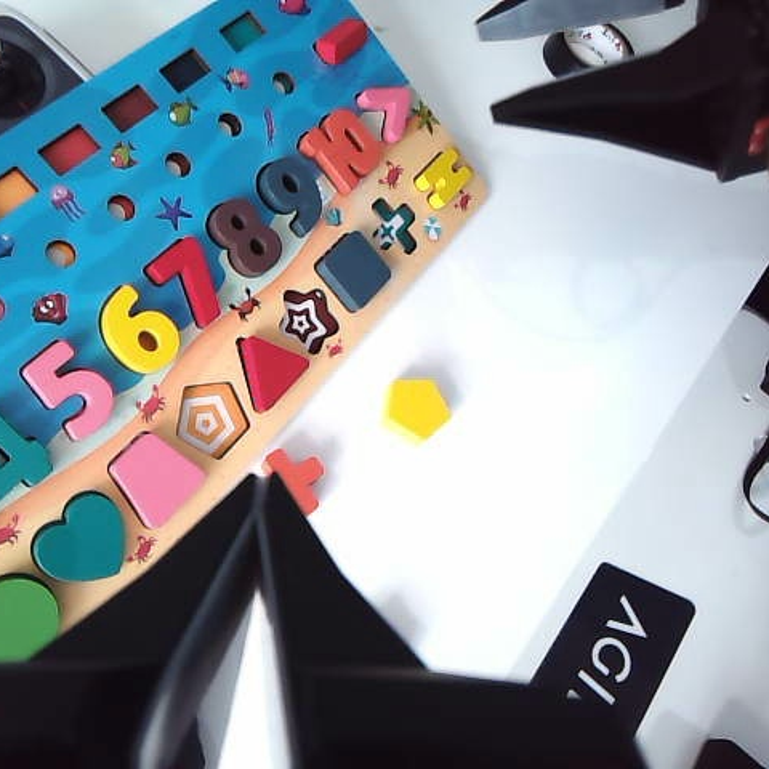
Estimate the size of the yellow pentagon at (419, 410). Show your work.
Real size ≈ 3.3 cm
Edge pixels: (386, 410), (449, 410)
Apparent size = 449 - 386 = 63 px
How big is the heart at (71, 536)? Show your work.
Real size ≈ 3.4 cm
Edge pixels: (36, 536), (124, 536)
Apparent size = 124 - 36 = 88 px
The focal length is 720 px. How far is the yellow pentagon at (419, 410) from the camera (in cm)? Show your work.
Distance = focal length * real size / apparent size = 720 * 3.3 / 63 = 37.7 cm
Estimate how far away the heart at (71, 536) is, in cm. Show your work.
Distance = focal length * real size / apparent size = 720 * 3.4 / 88 = 27.8 cm
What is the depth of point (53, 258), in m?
0.316
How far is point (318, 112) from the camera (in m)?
0.393
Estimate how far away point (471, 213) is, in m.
0.438
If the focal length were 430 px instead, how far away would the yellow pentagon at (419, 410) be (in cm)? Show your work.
Distance = focal length * real size / apparent size = 430 * 3.3 / 63 = 22.5 cm
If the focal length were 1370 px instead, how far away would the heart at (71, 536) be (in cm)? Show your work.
Distance = focal length * real size / apparent size = 1370 * 3.4 / 88 = 52.9 cm
